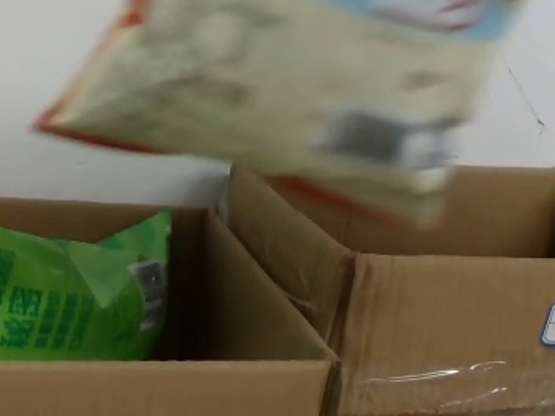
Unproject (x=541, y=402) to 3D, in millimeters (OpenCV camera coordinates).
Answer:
(142, 105, 519)

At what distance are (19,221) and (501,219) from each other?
0.34m

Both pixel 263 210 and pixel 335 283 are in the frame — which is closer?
pixel 335 283

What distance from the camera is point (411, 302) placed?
46.4 cm

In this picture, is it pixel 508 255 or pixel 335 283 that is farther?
pixel 508 255

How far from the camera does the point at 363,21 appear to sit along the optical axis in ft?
0.98

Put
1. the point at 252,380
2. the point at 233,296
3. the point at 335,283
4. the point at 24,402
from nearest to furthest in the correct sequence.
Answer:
1. the point at 24,402
2. the point at 252,380
3. the point at 335,283
4. the point at 233,296

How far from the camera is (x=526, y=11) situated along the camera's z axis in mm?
666

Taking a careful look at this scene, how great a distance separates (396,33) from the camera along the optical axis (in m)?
0.30

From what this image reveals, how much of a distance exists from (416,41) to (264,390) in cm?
16.9

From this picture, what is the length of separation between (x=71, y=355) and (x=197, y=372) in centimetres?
10.0

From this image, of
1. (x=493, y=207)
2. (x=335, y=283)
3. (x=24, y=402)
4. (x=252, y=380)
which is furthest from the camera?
(x=493, y=207)

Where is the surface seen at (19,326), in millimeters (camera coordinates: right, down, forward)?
(-121, 55, 433)

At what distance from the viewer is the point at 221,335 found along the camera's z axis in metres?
0.54

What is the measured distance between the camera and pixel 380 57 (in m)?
0.30

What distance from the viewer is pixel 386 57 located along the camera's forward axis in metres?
0.30

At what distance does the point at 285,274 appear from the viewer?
512 millimetres

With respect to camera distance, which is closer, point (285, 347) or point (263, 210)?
point (285, 347)

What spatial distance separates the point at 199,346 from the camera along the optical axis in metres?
0.58

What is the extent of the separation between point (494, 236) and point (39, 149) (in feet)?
1.08

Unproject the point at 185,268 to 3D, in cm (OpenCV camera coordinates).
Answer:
(-5.7, 3.7, 58.6)

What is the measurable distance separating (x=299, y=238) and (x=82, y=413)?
0.17m

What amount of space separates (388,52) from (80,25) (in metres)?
0.30
